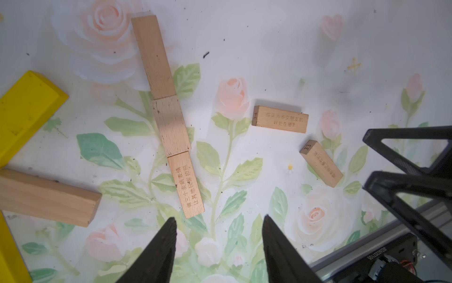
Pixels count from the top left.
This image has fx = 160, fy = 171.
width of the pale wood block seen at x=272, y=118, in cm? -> 2.4 cm
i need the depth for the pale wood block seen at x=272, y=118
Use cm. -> 20.3 cm
